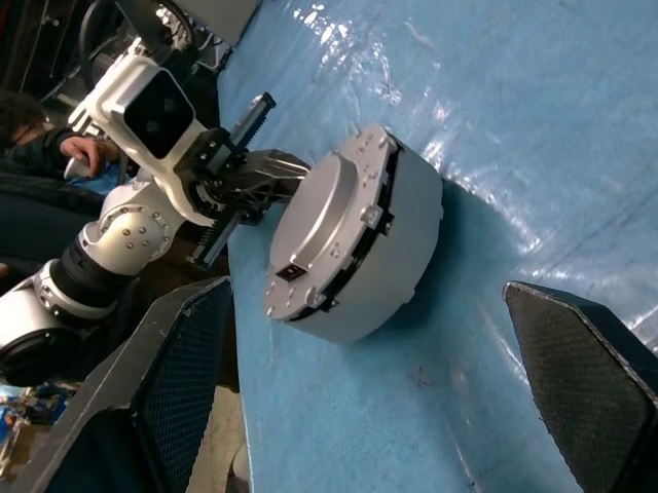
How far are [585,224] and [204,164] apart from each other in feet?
0.643

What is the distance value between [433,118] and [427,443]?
0.504 ft

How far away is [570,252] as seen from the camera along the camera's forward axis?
0.426ft

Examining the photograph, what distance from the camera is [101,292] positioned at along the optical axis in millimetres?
327

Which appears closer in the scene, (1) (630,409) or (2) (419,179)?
(1) (630,409)

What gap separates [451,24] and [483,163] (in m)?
0.110

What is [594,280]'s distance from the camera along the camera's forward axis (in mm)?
120

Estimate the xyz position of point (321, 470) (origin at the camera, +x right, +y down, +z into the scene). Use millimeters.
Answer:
(0, 101, 184)

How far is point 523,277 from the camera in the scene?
13.9 centimetres

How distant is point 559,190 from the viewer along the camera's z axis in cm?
14.0

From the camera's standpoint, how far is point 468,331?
149 millimetres

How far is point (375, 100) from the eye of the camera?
0.885 ft

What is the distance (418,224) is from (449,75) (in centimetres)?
11.0

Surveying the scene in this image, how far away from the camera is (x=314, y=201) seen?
0.541 ft

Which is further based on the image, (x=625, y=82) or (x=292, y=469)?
(x=292, y=469)

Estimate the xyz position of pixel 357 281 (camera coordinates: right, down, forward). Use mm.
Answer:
(13, 12, 146)

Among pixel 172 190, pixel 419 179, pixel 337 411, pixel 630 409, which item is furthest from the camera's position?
pixel 172 190

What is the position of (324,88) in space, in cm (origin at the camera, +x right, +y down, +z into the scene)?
(0.2, -13.8, 34.8)

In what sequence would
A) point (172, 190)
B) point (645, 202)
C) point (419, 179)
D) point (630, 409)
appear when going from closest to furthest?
point (630, 409) → point (645, 202) → point (419, 179) → point (172, 190)

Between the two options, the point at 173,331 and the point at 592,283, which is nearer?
the point at 173,331

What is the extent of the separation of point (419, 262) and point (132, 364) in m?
0.110

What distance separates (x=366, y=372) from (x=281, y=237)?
0.072 m

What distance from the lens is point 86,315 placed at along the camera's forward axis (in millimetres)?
331
